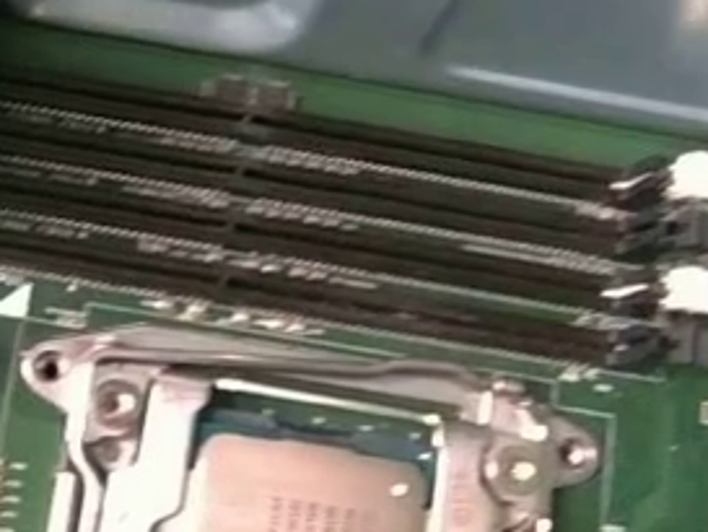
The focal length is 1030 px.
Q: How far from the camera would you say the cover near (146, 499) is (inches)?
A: 6.6
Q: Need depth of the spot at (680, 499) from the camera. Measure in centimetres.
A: 19.5
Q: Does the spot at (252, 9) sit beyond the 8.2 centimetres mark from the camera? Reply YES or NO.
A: YES
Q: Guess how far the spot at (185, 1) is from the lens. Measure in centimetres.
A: 18.6
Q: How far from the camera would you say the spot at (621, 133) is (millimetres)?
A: 205
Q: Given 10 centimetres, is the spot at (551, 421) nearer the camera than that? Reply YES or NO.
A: NO
